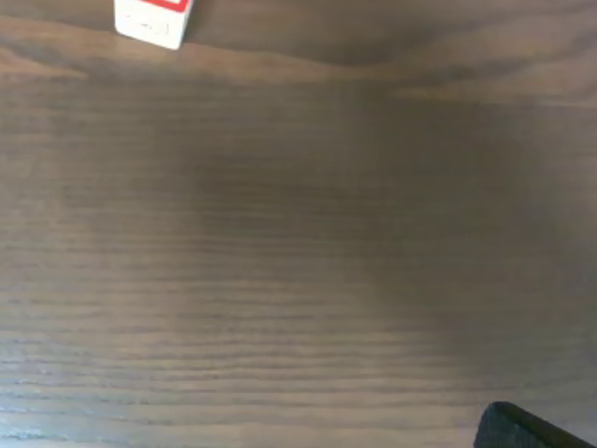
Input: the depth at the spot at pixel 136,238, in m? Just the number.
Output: 0.227
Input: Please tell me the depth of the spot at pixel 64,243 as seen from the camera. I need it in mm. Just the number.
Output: 217
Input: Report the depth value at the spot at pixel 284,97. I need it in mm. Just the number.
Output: 257
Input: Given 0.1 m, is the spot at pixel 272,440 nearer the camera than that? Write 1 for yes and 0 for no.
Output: 0
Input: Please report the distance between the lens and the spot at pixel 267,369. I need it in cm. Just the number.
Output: 23.3
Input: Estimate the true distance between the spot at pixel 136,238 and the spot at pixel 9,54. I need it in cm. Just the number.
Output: 9.7
